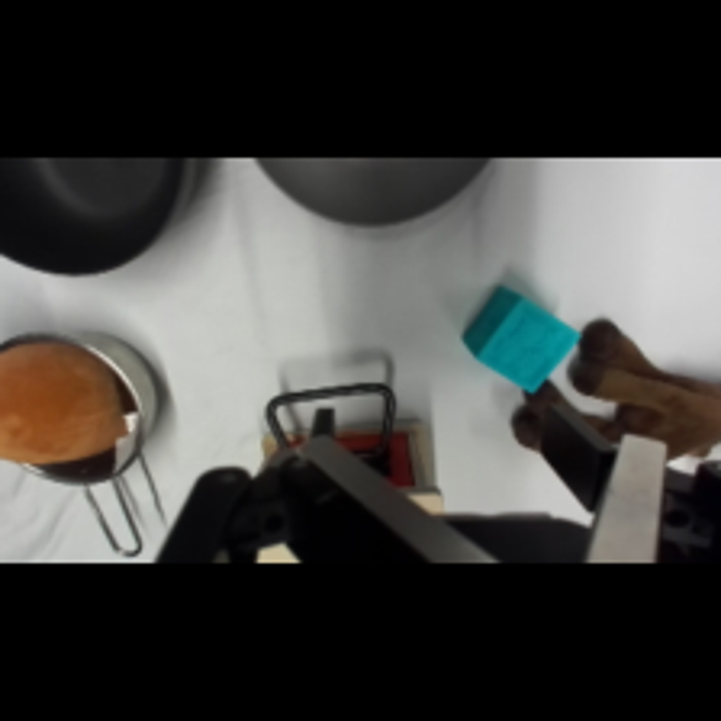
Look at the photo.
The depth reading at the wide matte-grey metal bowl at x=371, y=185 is 292 mm.
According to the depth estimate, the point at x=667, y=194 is 297 mm from the camera.
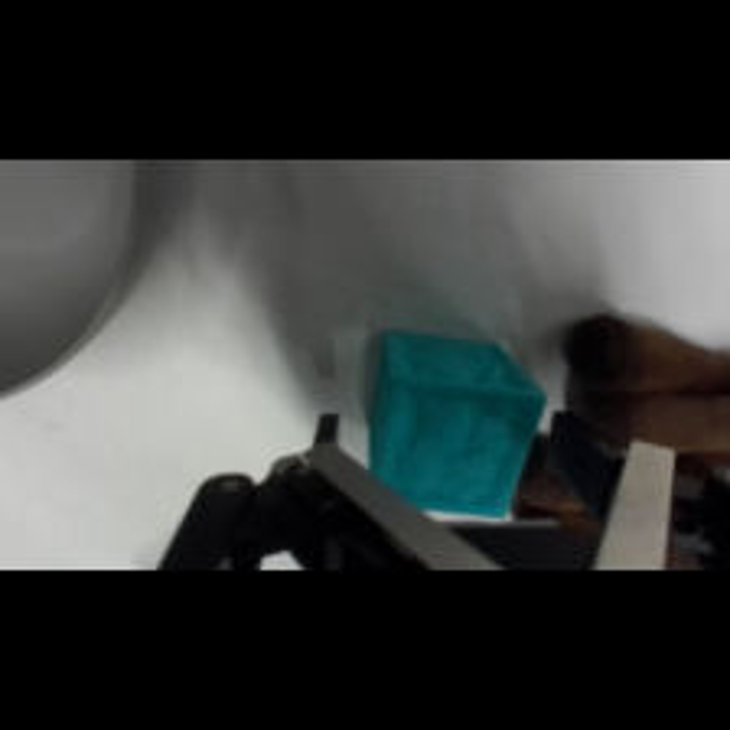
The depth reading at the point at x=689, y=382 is 163 mm.
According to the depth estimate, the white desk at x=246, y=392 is 189 mm from the camera.
